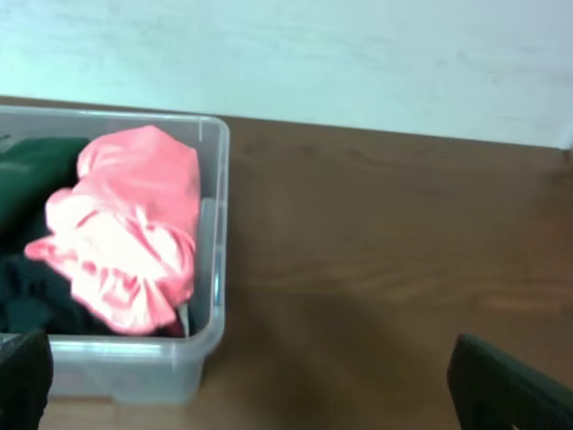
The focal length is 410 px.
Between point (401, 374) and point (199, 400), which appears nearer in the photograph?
point (199, 400)

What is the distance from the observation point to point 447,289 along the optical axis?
1.621 ft

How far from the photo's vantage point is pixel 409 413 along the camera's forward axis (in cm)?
38.2

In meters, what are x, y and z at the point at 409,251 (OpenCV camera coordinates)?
(0.154, 0.046, 0.528)

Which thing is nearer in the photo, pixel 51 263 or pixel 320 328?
pixel 51 263

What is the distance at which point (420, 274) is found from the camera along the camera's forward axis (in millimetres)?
504

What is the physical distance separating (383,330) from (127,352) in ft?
0.921

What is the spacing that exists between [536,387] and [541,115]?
770mm

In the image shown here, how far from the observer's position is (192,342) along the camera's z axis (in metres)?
0.259

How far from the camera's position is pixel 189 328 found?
12.56 inches

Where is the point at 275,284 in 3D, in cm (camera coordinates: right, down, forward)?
(-1.3, 7.9, 46.0)

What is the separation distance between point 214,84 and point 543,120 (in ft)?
1.825

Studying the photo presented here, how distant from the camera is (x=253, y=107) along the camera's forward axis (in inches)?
27.08

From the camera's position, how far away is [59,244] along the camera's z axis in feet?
0.969

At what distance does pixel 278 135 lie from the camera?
0.678 m

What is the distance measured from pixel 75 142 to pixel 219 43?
0.304 metres

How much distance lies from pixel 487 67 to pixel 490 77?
0.062 feet

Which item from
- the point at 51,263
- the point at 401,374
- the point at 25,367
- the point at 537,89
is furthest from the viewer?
the point at 537,89

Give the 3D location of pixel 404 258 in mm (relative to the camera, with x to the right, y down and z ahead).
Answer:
(145, 54, 518)

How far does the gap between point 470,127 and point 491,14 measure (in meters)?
0.188

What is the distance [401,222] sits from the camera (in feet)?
1.854

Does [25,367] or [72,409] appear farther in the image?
[72,409]

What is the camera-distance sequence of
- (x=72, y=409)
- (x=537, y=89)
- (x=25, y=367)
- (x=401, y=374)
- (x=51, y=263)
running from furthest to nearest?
(x=537, y=89) > (x=401, y=374) > (x=72, y=409) > (x=51, y=263) > (x=25, y=367)
